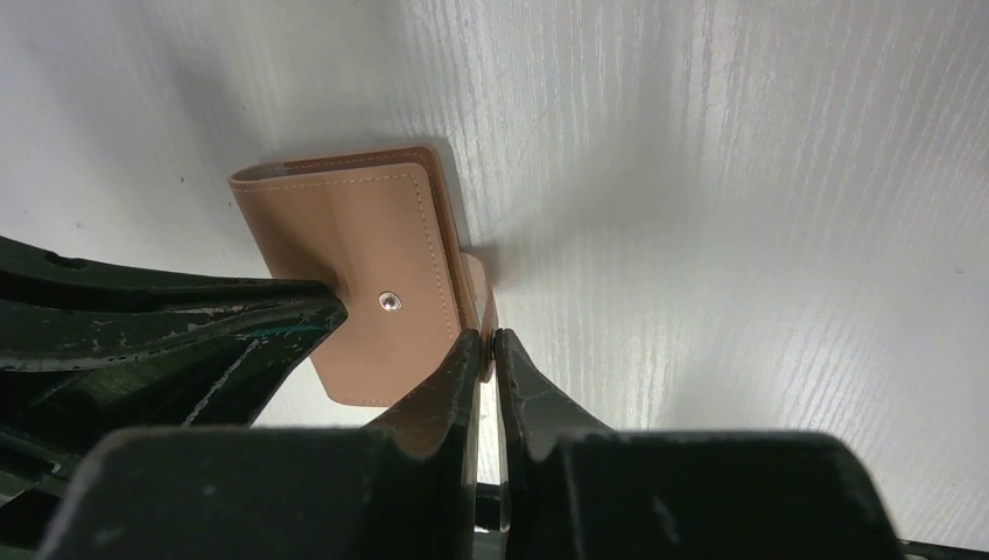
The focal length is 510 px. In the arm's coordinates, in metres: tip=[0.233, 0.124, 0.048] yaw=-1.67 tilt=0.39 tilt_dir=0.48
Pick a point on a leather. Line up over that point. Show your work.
Leather: at (348, 216)
Where the gripper would land: (514, 261)
Offset right in the picture ≈ -0.055 m
Offset up in the picture ≈ 0.021 m
Picture right, in the arm's axes = (cos(yaw), sin(yaw)) = (cos(-1.67), sin(-1.67)) = (-0.099, -0.995)
Picture up, in the arm's axes = (-sin(yaw), cos(yaw)) = (0.995, -0.099)
Move = offset right × picture right + offset up × picture up = -0.055 × (-0.099, -0.995) + 0.021 × (0.995, -0.099) = (0.026, 0.053) m
New position = tip + move = (0.233, 0.124) + (0.026, 0.053) = (0.259, 0.177) m
Length of the move = √(0.026² + 0.053²) = 0.059 m
Lined up before the move (within 0.02 m)? 0.059 ≥ 0.02, so no
